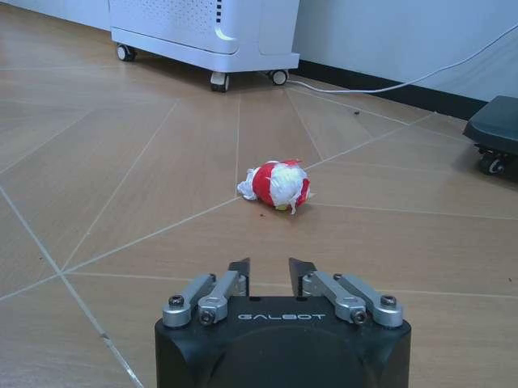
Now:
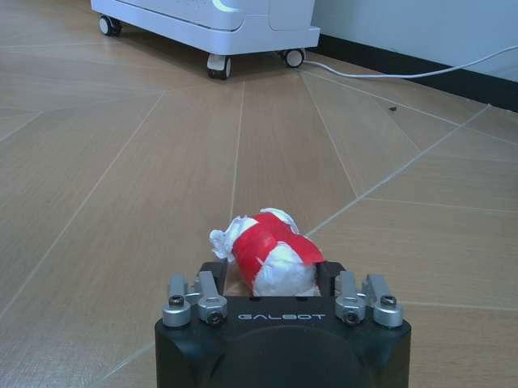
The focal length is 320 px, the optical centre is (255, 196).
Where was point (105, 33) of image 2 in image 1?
[122, 59]
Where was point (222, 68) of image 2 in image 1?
[222, 83]
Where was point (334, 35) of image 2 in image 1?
[310, 60]
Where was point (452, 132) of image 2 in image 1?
[400, 128]
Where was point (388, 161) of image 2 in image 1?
[349, 143]
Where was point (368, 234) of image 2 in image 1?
[330, 178]
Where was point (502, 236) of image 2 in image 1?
[421, 182]
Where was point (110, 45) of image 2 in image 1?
[126, 68]
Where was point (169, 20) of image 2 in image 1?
[179, 47]
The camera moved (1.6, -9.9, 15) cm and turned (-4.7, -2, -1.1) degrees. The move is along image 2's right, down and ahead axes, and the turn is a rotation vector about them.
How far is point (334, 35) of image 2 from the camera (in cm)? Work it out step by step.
Same point in image 1: (310, 60)
Lens distortion: small
Without the rotation = (310, 60) rotated by (4.7, 2, 1.1) degrees = (327, 28)
Disparity in x = 327 - 334 = -7 px, too small to triangulate
Depth ~ 97.9 cm
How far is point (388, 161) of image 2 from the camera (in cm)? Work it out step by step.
Same point in image 1: (349, 143)
Lens distortion: small
Without the rotation = (349, 143) rotated by (4.7, 2, 1.1) degrees = (364, 117)
Disparity in y = 117 - 161 = -44 px
Pixels from centre = 117 - 196 = -79 px
Depth = (focal length * move down - pixels from centre * move ahead) / disparity = (320 * (-9.9) - (-79) * 15) / (-44) = (-3168 - (-1185)) / (-44) = -1983 / (-44) = 45.1 cm
